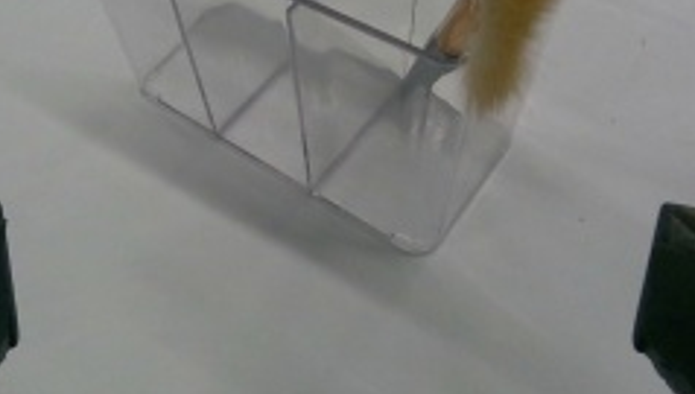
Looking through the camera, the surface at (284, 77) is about 6 inches away.
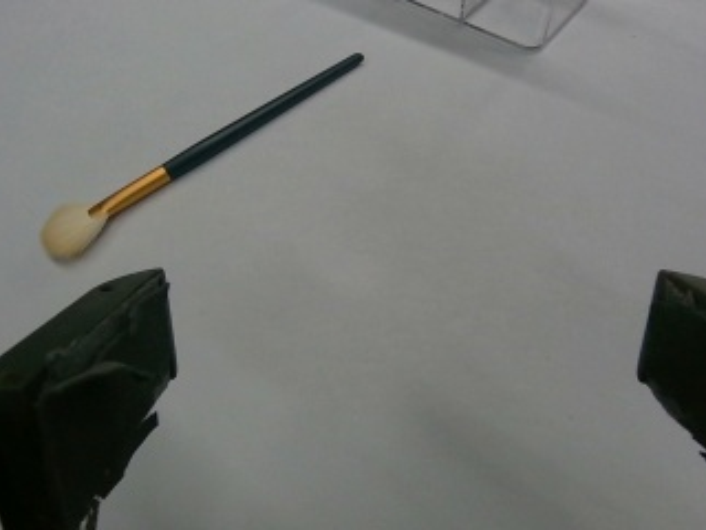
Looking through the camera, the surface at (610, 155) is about 8 inches away.
